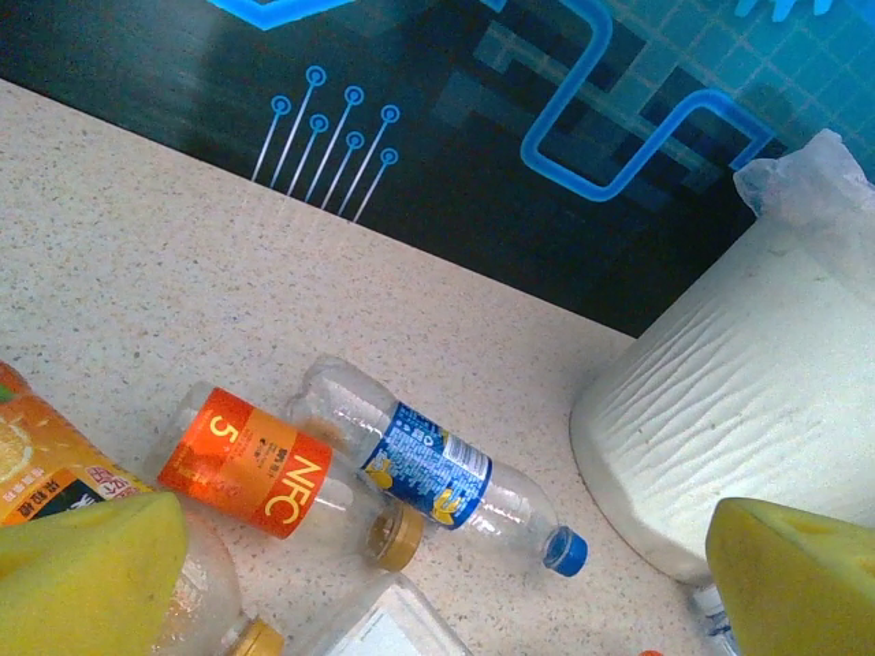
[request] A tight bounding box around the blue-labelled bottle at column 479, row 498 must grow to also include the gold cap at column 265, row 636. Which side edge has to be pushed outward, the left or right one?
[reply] Left.
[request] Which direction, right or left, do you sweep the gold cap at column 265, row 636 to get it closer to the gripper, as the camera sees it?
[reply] Right.
